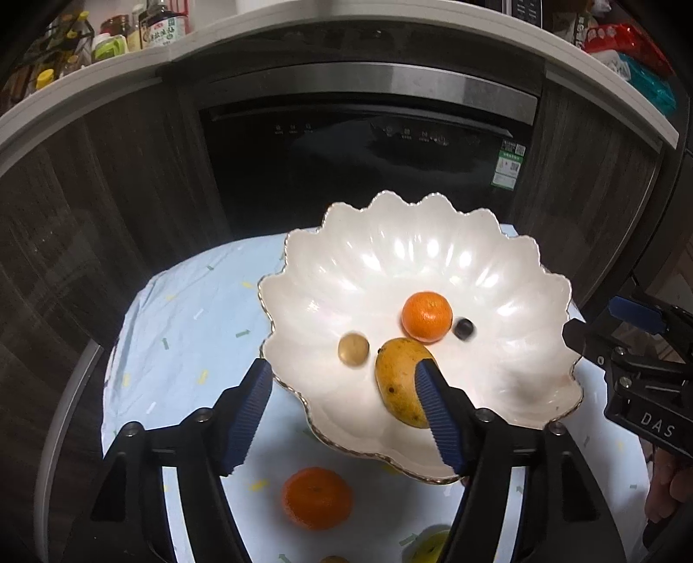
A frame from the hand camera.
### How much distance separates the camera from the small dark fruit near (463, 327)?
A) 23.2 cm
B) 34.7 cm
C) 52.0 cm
A)

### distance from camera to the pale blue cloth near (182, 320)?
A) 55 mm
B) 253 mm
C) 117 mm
B)

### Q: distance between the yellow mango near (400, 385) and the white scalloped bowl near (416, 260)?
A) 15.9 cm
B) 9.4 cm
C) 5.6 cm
A)

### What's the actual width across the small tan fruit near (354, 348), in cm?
2.6 cm

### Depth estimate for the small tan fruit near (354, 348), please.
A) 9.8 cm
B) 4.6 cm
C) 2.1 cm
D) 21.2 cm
D)

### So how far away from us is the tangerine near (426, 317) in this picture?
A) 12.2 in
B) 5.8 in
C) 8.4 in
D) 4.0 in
C)

